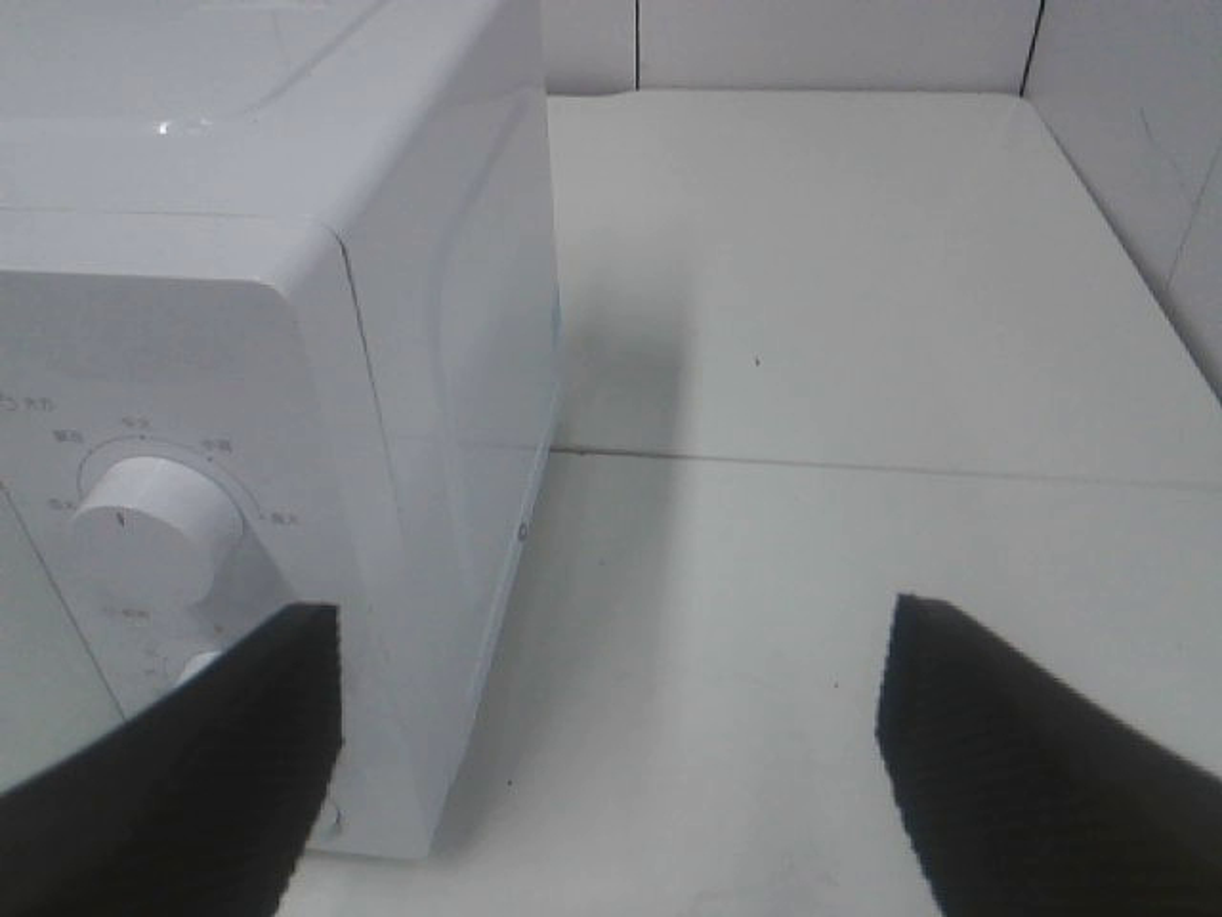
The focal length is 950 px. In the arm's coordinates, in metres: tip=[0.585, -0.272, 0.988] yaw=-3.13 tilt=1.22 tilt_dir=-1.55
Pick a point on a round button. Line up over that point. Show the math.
Round button: pixel (155, 526)
Spot straight below the gripper: below the image
Gap right in the image ≈ -0.106 m
Gap up in the image ≈ 0.088 m
Image right, in the arm's axes = (cos(yaw), sin(yaw)) = (cos(-3.13), sin(-3.13)) = (-1.000, -0.012)
Image up, in the arm's axes = (-sin(yaw), cos(yaw)) = (0.012, -1.000)
Move = gap right × image right + gap up × image up = -0.106 × (-1.000, -0.012) + 0.088 × (0.012, -1.000) = (0.107, -0.087) m
Target = tip + move = (0.585, -0.272) + (0.107, -0.087) = (0.692, -0.359) m
Length of the move = √(0.107² + (-0.087)²) = 0.138 m
Lined up already (within 0.02 m)? 0.138 ≥ 0.02, so no
